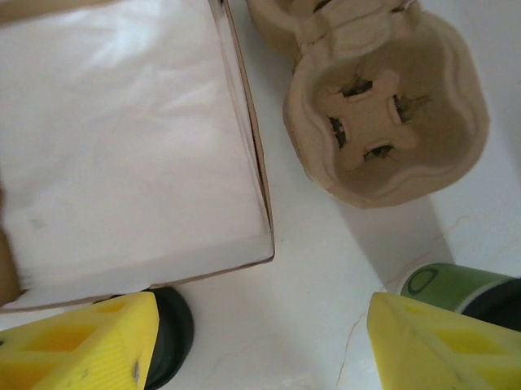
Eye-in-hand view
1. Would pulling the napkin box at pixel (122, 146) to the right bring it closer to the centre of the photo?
yes
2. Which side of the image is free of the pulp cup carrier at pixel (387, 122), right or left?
left
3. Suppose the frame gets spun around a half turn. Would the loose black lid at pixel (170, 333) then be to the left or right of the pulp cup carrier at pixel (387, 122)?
right
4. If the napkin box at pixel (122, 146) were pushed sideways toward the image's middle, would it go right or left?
right
